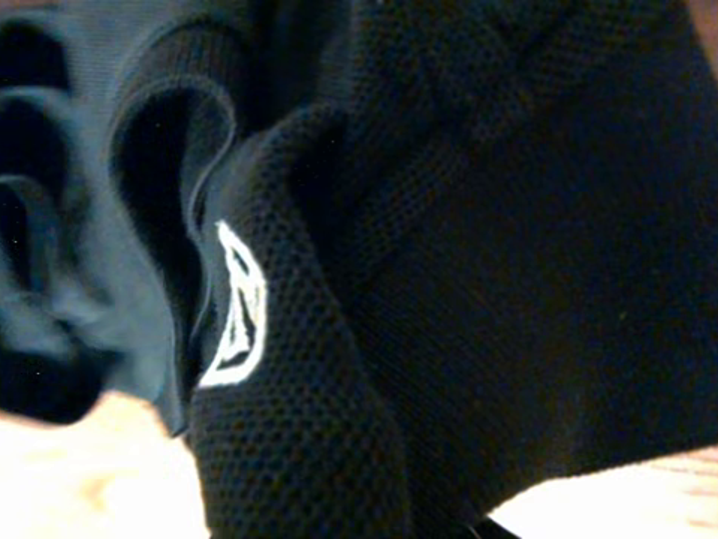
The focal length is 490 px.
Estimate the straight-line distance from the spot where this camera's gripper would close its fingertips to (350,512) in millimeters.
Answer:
38

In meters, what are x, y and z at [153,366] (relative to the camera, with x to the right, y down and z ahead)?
(-0.088, 0.041, 0.206)

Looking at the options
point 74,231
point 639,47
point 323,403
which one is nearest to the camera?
point 323,403

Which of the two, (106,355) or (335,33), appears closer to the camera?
(335,33)

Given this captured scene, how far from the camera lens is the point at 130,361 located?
21.0cm

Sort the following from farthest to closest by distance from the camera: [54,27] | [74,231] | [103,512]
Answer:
[103,512]
[74,231]
[54,27]

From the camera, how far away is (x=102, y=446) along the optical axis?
29.0cm

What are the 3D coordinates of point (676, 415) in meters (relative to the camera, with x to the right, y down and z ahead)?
(0.089, 0.041, 0.137)

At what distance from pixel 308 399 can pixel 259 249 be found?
2.3 cm

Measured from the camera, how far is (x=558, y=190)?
11.9 cm

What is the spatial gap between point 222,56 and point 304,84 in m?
0.025

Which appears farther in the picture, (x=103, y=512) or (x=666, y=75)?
(x=103, y=512)

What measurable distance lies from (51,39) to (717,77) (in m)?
0.204

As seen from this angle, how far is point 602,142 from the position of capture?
0.121 meters

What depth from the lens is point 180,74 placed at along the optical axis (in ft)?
0.411

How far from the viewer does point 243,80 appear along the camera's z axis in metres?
0.132

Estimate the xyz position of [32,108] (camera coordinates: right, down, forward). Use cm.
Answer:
(-12.0, -5.9, 17.4)

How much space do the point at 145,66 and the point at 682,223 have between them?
151mm

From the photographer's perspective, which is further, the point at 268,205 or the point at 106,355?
the point at 106,355

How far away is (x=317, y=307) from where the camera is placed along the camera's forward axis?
6.8 centimetres

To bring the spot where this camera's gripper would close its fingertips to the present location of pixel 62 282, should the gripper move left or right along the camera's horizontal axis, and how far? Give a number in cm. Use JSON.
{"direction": "left", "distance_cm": 11.8}

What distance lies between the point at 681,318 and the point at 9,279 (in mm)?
242

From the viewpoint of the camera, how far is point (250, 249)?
72mm

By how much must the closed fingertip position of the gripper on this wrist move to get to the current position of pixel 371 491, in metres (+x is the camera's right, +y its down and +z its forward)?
(0.004, -0.007, -0.035)

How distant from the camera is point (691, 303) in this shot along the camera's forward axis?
13.4cm

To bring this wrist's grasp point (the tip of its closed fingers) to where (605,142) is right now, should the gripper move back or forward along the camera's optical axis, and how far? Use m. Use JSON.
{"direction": "forward", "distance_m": 0.027}
